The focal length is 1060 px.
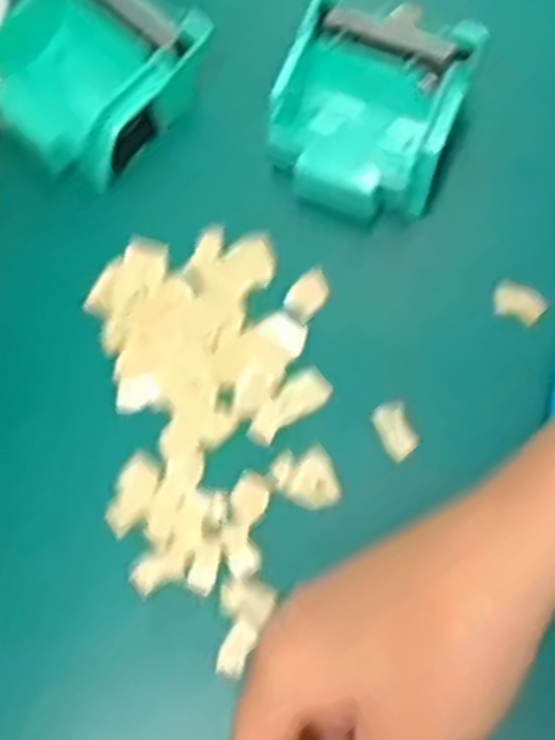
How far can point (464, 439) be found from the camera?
0.429m

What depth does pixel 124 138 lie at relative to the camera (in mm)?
435

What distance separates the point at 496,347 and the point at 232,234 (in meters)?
0.120

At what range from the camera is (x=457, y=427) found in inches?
16.93

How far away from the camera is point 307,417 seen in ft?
1.413

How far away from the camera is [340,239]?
0.439 meters

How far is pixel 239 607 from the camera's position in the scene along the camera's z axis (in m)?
0.415

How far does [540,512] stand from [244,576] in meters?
0.138

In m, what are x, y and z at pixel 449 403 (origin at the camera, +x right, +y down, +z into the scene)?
(0.070, 0.014, 0.432)

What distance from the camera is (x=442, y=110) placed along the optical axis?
0.421m

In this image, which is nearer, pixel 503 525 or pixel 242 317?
pixel 503 525

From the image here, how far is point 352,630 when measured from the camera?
330 millimetres

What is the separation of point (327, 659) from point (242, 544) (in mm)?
96

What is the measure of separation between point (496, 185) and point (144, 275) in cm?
15.3

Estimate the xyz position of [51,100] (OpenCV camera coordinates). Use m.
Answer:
(-0.094, -0.112, 0.439)

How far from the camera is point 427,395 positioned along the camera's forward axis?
16.99 inches

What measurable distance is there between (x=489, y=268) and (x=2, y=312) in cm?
20.5

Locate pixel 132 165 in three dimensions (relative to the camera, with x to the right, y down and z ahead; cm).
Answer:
(-6.2, -8.8, 45.2)

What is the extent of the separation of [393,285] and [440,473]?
0.078 metres

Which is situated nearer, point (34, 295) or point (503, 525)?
point (503, 525)

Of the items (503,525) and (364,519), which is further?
(364,519)
